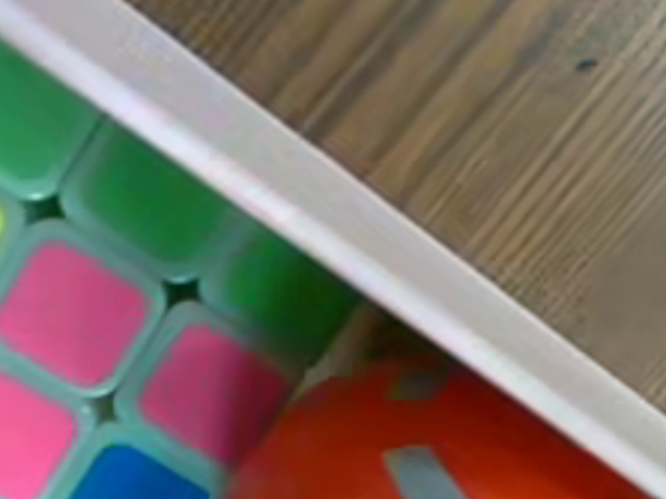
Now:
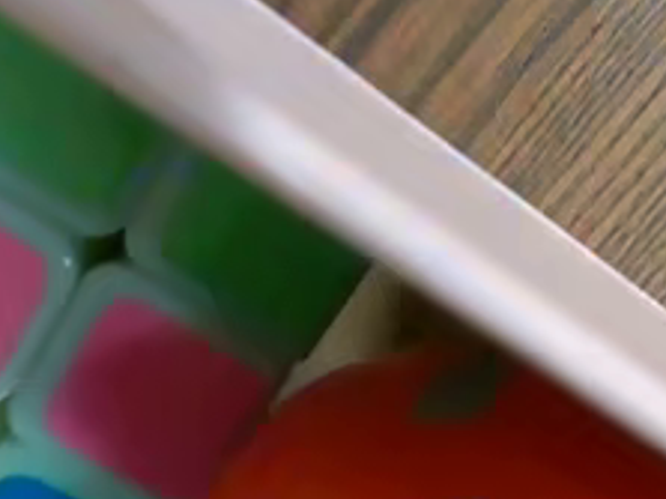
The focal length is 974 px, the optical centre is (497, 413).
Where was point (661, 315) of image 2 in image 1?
[547, 348]
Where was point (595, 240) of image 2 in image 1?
[498, 284]
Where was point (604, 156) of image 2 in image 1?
[498, 227]
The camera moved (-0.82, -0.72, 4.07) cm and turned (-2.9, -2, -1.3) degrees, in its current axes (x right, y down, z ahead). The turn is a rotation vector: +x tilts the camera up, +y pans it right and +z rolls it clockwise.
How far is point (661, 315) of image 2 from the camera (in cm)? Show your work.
Match in image 1: (547, 348)
Lens distortion: small
Corrected for the turn = (547, 348) rotated by (2.9, 2, 1.3) degrees = (584, 300)
Parallax in x = 584 - 661 = -77 px
Pixels from centre = 584 - 497 = 87 px
Depth = (focal length * move right - pixels from centre * move ahead) / parallax = (974 * (-0.82) - 87 * 4.07) / (-77) = (-798.68 - 354.09) / (-77) = -1152.77 / (-77) = 15.0 cm
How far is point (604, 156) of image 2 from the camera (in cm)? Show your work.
Match in image 1: (498, 227)
Lens distortion: small
Corrected for the turn = (498, 227) rotated by (2.9, 2, 1.3) degrees = (537, 176)
Parallax in x = 537 - 604 = -67 px
Pixels from centre = 537 - 497 = 40 px
Depth = (focal length * move right - pixels from centre * move ahead) / parallax = (974 * (-0.82) - 40 * 4.07) / (-67) = (-798.68 - 162.8) / (-67) = -961.48 / (-67) = 14.4 cm
